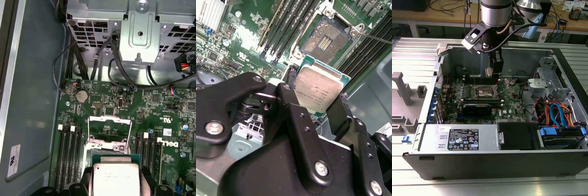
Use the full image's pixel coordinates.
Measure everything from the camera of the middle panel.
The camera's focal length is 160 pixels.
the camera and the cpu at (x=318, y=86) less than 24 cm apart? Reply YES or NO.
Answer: YES
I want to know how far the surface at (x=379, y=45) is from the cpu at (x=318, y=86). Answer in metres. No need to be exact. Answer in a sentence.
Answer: The 3D distance between the surface at (x=379, y=45) and the cpu at (x=318, y=86) comes to 0.15 m.
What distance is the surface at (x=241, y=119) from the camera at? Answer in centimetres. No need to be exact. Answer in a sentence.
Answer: From the viewpoint of this photo, the surface at (x=241, y=119) is 10 cm away.
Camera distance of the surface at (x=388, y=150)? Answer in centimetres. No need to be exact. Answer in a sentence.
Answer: The surface at (x=388, y=150) appears at a camera distance of 10 cm.
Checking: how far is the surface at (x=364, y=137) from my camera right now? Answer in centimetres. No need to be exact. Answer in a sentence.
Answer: The distance between the lens and the surface at (x=364, y=137) is 10 cm.
